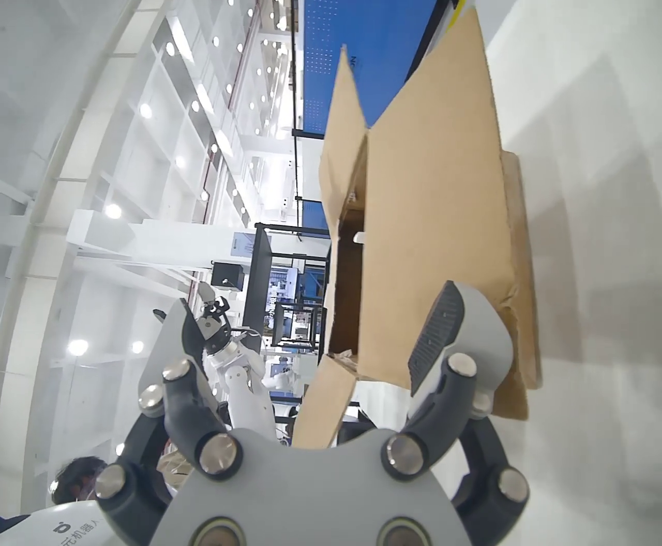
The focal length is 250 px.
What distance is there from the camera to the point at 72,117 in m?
3.074

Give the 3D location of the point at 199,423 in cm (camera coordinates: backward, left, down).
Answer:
(-6.6, 3.1, 3.7)

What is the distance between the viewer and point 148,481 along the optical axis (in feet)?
0.222

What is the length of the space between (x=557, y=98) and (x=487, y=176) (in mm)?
192

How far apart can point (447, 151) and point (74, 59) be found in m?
5.350

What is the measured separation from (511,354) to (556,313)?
18.7 cm

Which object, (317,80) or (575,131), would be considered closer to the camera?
(575,131)

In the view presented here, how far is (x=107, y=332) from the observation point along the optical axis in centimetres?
397.9

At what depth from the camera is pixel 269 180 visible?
625.5 centimetres

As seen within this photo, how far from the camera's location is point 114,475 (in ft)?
0.207

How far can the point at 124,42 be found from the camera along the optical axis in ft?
11.318

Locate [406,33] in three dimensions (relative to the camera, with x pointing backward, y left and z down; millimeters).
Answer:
(-1746, -681, -1911)

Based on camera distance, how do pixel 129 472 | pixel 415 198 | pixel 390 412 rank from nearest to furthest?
pixel 129 472, pixel 415 198, pixel 390 412

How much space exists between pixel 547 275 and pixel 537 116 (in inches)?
6.14

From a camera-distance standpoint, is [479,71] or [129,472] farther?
[479,71]

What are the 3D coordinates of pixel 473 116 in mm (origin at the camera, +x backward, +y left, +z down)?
(-121, -81, -85)

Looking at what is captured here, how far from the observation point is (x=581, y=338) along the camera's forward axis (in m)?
0.177

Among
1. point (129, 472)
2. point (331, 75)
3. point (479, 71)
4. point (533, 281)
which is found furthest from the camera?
point (331, 75)

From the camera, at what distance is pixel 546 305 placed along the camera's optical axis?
210 mm

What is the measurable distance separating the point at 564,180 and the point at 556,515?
270 mm

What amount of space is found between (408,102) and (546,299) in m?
0.203

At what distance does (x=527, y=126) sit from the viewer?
0.230 m

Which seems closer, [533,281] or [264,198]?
[533,281]
